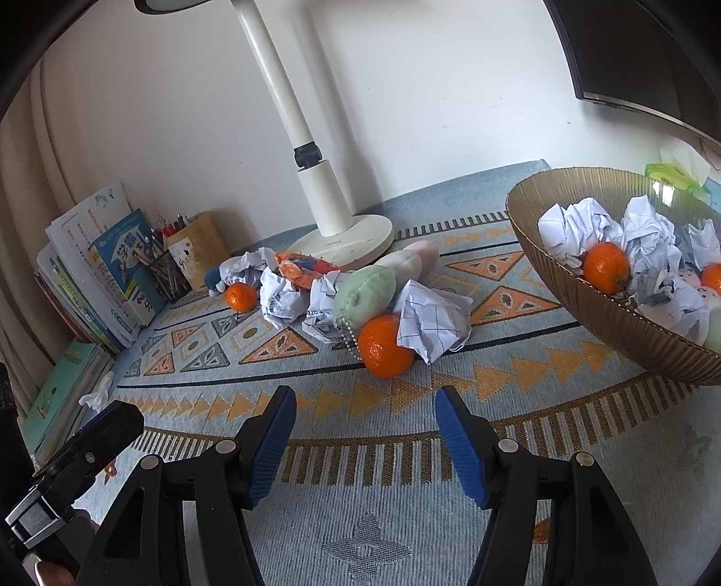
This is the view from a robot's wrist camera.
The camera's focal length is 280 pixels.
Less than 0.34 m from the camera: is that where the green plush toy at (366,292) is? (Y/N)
Y.

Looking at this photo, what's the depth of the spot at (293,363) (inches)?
Estimated at 8.8 in.

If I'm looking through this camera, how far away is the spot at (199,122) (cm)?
Its depth is about 31.6 cm.

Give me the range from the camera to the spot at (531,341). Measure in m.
It's 0.164 m away.

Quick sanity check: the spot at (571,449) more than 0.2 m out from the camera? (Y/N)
N.

